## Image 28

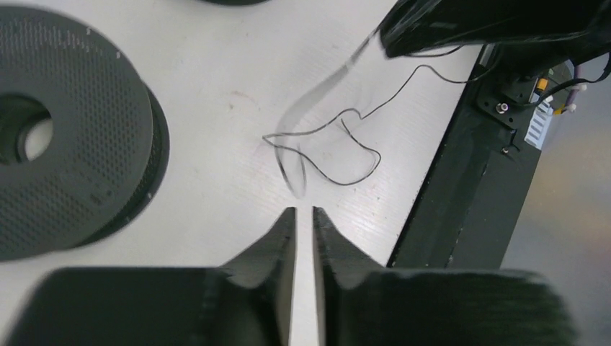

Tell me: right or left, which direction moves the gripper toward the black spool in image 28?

left

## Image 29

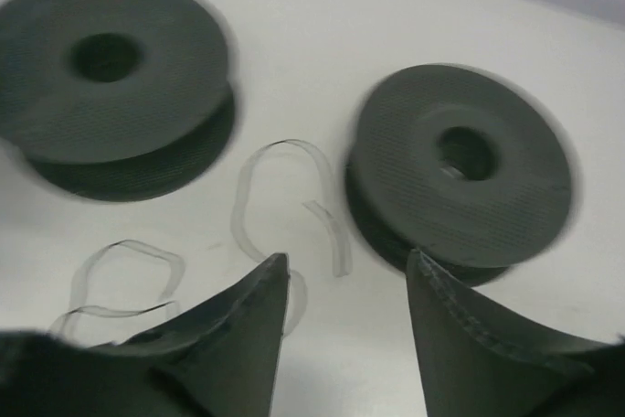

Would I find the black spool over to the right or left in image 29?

right

